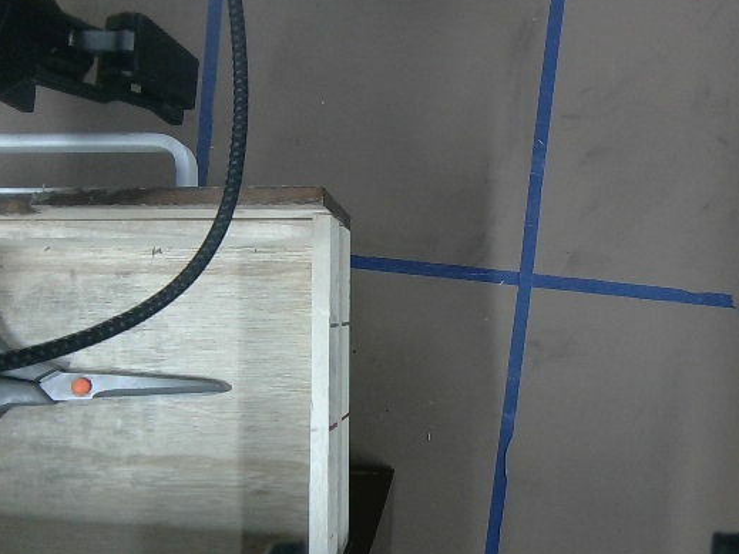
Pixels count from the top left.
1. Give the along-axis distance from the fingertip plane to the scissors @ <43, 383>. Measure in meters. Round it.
0.21 meters from the fingertips.
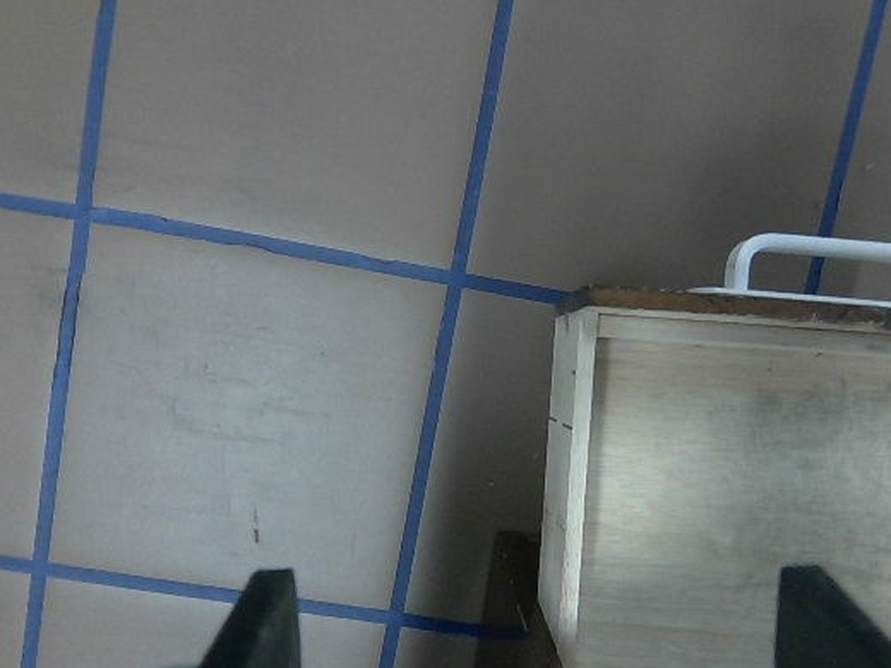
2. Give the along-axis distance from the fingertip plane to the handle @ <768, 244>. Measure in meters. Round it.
0.25 meters from the fingertips.
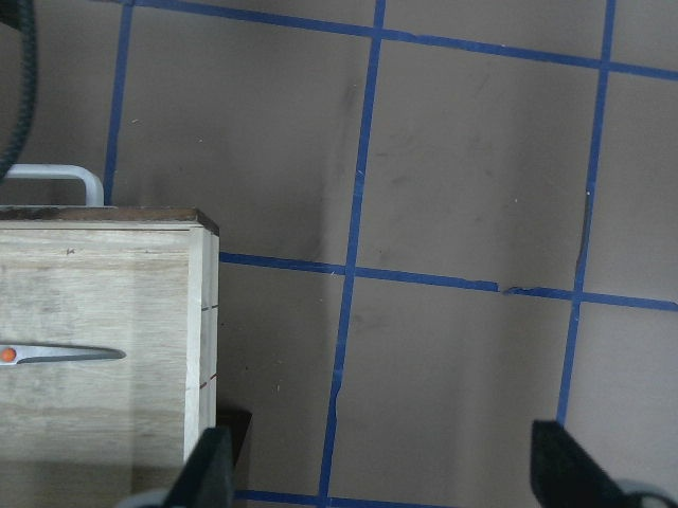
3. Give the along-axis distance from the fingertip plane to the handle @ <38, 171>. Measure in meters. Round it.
0.19 meters from the fingertips.
